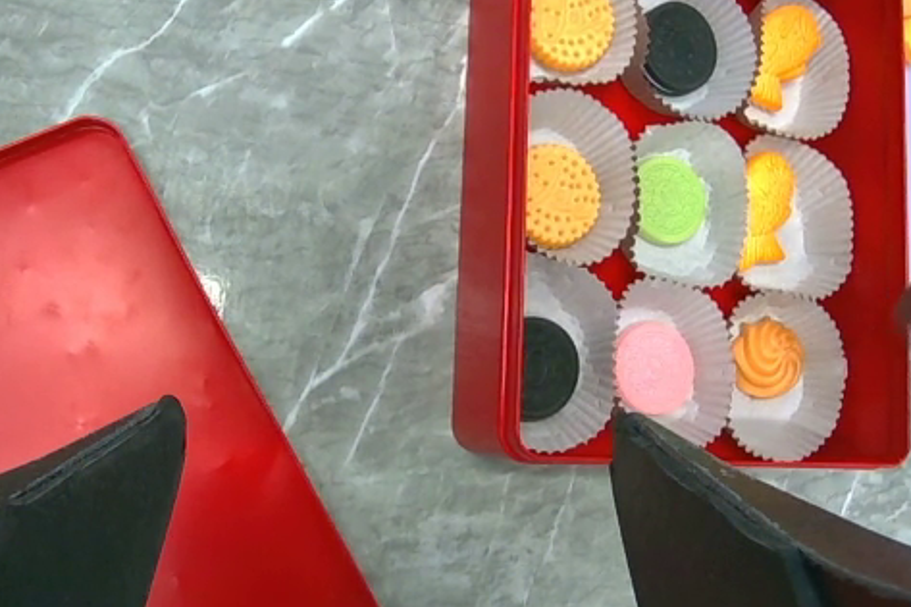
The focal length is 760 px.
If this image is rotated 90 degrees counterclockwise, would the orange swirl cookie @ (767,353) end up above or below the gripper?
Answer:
above
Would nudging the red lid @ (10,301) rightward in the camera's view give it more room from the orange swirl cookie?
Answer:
no
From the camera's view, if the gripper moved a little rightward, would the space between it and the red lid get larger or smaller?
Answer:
larger
